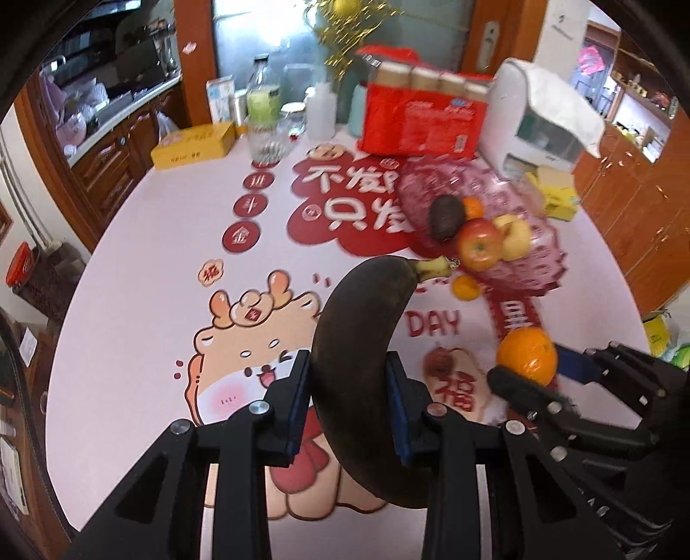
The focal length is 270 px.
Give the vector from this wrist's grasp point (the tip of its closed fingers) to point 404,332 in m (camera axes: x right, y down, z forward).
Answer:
(0.066, 0.009, 0.148)

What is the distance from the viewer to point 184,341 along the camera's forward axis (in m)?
0.252

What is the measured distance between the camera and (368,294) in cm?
11.7

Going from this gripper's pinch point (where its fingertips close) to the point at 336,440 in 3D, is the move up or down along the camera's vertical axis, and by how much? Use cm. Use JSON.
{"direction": "down", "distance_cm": 2.7}

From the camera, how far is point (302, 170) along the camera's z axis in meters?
0.428

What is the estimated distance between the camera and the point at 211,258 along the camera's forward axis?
314 mm

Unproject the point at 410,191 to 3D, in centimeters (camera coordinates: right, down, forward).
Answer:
(9.2, -13.8, 33.8)

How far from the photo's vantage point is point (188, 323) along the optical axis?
263mm

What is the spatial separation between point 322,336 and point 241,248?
0.258 meters

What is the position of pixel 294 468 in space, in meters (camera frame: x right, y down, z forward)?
(-0.044, 0.158, 0.198)

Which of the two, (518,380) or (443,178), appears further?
(443,178)

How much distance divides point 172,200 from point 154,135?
1.429 m

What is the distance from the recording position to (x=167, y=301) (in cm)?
27.4

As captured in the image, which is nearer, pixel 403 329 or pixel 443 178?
pixel 403 329

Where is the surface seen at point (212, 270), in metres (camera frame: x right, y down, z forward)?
(-0.163, -0.027, 0.303)

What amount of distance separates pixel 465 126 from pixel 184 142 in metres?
0.584

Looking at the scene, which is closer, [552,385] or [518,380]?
[518,380]

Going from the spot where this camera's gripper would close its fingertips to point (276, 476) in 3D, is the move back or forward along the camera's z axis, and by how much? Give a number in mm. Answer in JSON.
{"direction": "forward", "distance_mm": 61}

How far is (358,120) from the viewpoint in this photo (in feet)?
1.526

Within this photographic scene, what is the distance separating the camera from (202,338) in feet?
0.841

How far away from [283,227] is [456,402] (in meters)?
0.303

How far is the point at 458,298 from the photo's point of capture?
0.307 meters

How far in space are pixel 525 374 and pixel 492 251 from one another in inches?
8.73

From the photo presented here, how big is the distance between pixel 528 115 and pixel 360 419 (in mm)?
600

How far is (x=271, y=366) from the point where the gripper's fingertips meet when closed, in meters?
0.142

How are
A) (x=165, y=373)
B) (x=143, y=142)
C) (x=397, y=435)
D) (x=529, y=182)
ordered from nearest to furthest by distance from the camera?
(x=397, y=435) < (x=165, y=373) < (x=529, y=182) < (x=143, y=142)

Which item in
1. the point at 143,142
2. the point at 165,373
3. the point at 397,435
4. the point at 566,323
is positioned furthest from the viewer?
the point at 143,142
